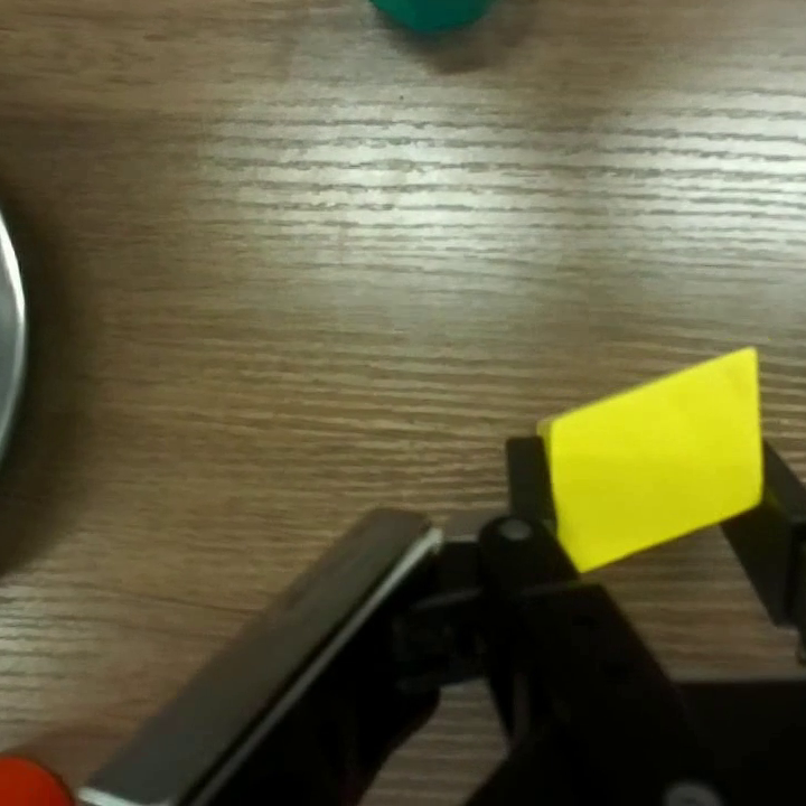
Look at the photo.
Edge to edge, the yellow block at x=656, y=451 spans 3 centimetres.
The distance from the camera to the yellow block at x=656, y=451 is 14 centimetres.
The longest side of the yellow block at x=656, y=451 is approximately 4 centimetres.
